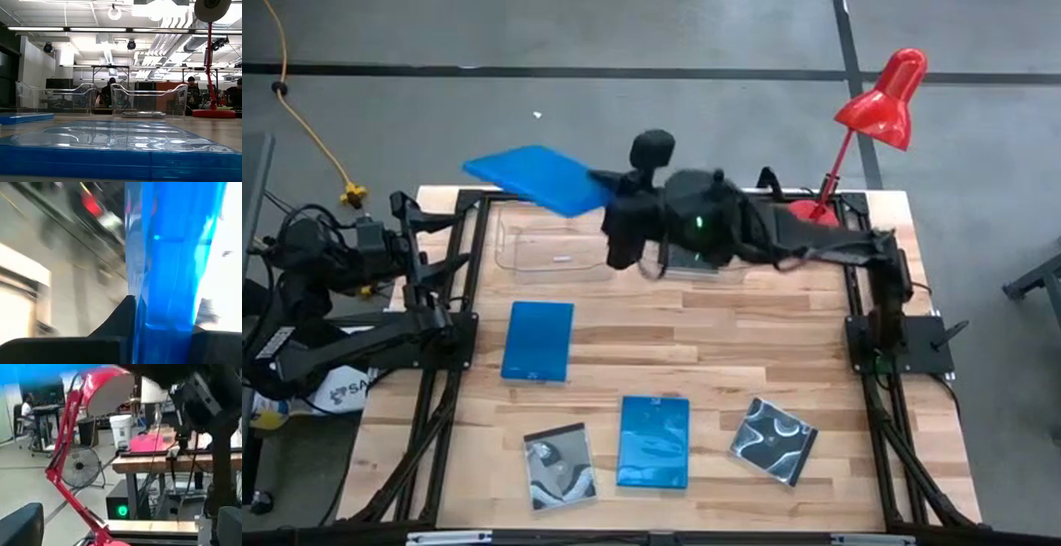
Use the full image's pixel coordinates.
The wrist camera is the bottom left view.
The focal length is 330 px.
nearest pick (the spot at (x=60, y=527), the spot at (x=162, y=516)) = the spot at (x=162, y=516)
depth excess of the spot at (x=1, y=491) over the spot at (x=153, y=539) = 365 centimetres
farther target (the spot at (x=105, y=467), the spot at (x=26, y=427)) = the spot at (x=26, y=427)
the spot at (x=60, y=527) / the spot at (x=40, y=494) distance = 118 centimetres
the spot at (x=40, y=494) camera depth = 434 centimetres
